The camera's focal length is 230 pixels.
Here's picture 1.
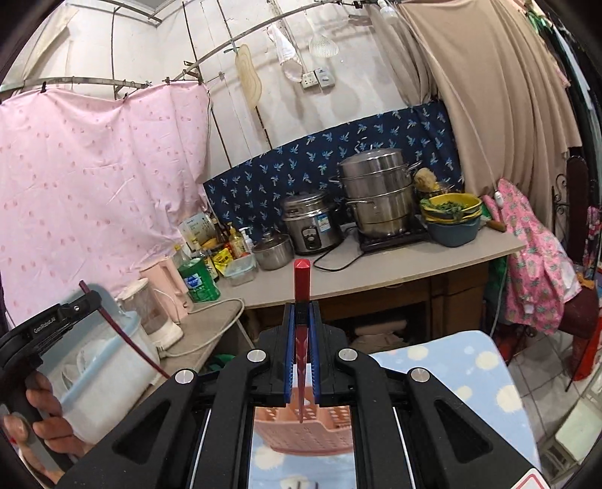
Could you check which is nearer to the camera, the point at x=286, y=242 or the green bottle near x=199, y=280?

The green bottle near x=199, y=280

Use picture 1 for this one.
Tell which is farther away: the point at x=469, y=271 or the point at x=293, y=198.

The point at x=293, y=198

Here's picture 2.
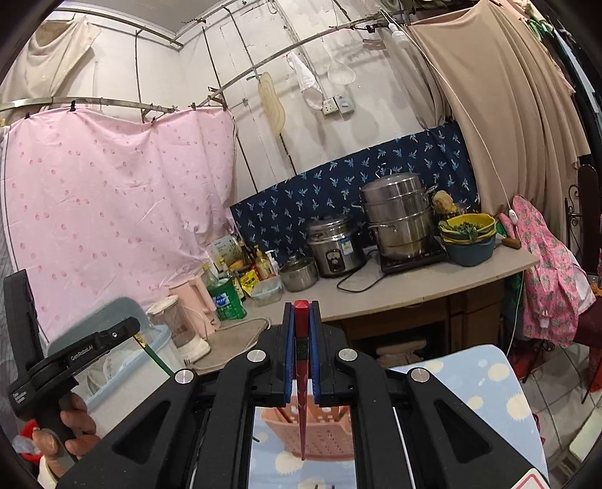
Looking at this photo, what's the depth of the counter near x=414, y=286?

74.9 centimeters

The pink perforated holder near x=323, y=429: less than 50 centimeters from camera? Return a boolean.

True

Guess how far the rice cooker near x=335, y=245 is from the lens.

102.6 centimeters

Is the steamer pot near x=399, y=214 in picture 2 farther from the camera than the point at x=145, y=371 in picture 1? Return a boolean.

True

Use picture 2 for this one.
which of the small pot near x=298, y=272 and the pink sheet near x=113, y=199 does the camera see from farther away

The small pot

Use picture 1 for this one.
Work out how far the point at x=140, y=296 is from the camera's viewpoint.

61.7 centimeters

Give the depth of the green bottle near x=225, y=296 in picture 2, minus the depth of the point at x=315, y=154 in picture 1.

-17.1 centimeters

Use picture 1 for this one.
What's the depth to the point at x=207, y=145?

125.5 centimeters

